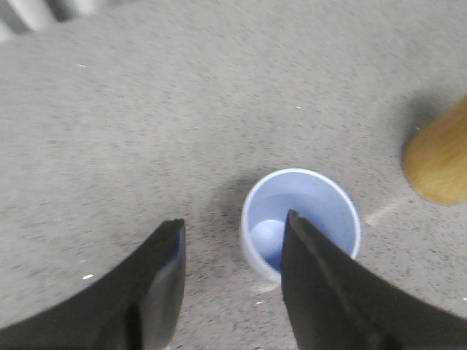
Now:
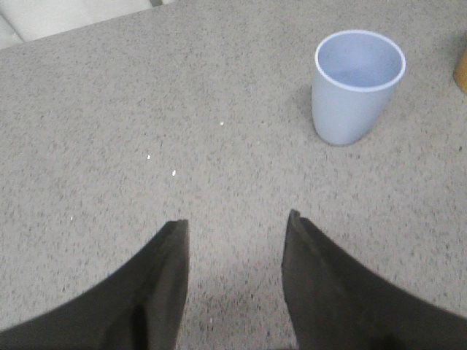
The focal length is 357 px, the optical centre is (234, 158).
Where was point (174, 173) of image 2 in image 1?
hidden
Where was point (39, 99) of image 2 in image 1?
out of view
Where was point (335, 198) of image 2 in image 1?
out of view
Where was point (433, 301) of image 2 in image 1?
out of view
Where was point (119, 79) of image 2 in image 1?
out of view
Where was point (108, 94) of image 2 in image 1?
out of view
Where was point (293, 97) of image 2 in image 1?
[217, 195]
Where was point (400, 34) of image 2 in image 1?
[344, 98]
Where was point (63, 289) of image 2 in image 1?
out of view
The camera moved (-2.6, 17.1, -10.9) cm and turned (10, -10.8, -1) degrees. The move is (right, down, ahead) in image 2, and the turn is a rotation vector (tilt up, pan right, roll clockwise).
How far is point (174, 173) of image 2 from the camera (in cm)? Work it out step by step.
Same point in image 1: hidden, so can't triangulate
Depth by eye ≈ 39.6 cm
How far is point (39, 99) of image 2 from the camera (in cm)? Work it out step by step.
Same point in image 1: out of view, so can't triangulate
Depth by eye ≈ 47.2 cm
